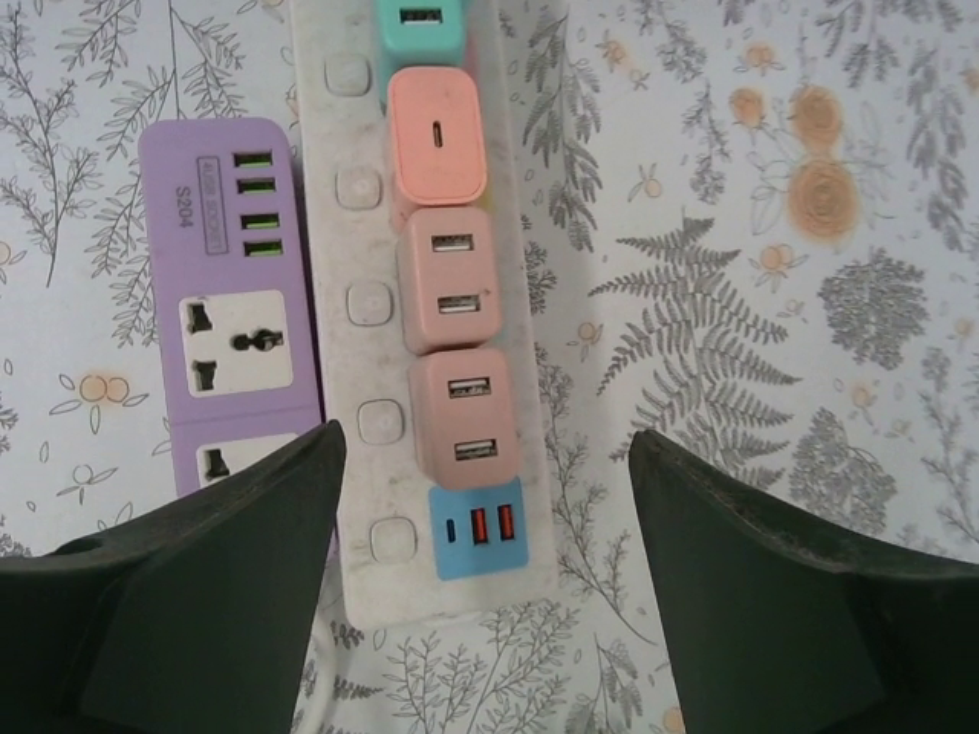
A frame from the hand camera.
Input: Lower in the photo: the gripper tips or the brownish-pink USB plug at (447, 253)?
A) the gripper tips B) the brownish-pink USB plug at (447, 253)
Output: A) the gripper tips
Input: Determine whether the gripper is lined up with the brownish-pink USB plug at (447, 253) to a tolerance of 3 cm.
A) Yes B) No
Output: A) Yes
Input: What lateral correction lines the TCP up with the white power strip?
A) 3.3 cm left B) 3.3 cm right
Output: A) 3.3 cm left
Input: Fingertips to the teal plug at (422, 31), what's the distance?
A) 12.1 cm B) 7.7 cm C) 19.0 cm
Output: A) 12.1 cm
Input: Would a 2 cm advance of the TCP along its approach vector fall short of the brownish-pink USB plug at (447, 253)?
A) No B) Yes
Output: B) Yes
